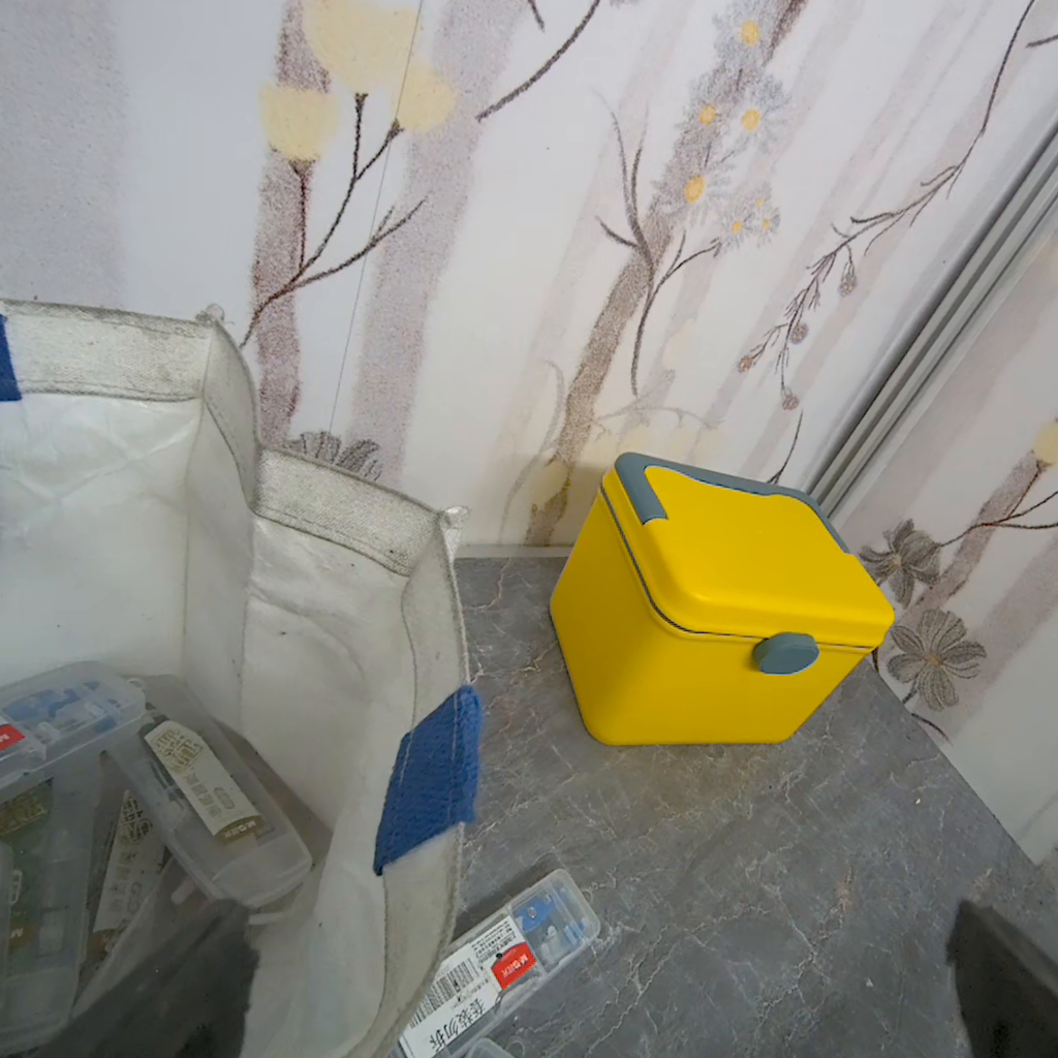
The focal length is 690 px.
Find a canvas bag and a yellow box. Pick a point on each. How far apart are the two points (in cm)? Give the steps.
Canvas bag: at (194, 554), depth ≈ 30.1 cm
Yellow box: at (718, 610), depth ≈ 42.9 cm
Gap in the image plane ≈ 25.2 cm
Depth gap = 42.9 - 30.1 = 12.8 cm
Total distance = √(gap in the image plane² + depth gap²) = √(25.2² + 12.8²) = 28.3 cm
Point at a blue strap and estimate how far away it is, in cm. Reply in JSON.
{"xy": [435, 777], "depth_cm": 18.3}
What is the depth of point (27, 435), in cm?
24.2
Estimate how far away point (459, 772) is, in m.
0.18
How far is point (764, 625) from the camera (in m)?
0.45
